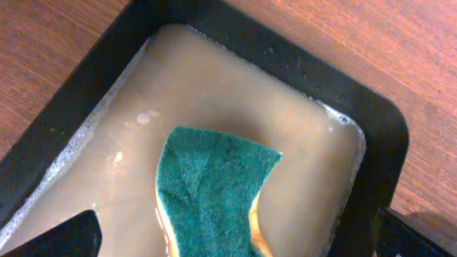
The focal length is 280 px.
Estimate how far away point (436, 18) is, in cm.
26.6
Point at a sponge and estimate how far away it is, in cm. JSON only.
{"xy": [216, 166], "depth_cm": 15.5}
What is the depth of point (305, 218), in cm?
18.6
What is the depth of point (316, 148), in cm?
20.0
